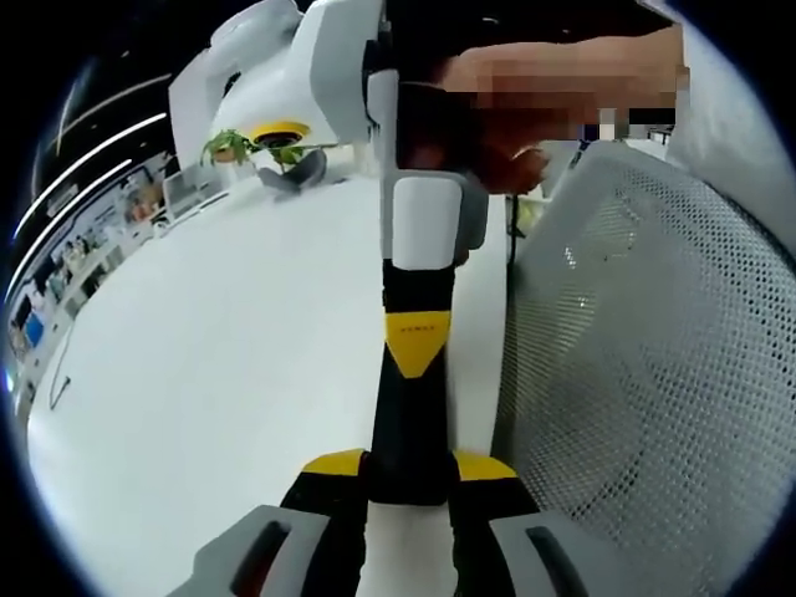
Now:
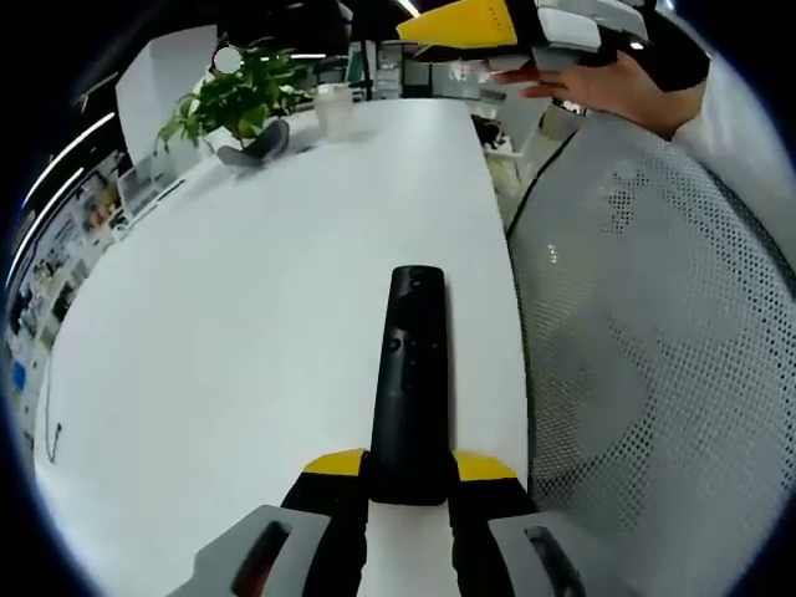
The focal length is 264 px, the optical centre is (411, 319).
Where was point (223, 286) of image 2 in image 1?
[244, 293]
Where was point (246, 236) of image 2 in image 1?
[273, 253]
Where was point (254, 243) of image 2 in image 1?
[279, 259]
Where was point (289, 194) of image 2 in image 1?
[318, 220]
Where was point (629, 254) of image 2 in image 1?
[630, 282]
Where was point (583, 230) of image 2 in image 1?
[586, 262]
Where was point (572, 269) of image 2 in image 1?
[573, 301]
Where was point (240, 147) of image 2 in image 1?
[280, 171]
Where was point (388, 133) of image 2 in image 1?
hidden
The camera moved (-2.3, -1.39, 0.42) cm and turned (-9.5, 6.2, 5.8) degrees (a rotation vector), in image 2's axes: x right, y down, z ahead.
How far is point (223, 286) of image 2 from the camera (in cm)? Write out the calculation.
Same point in image 1: (244, 293)
Lens distortion: too large to triangulate
Estimated depth ≈ 20.9 cm
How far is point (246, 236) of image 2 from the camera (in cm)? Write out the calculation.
Same point in image 1: (273, 253)
Lens distortion: too large to triangulate
Estimated depth ≈ 25.6 cm
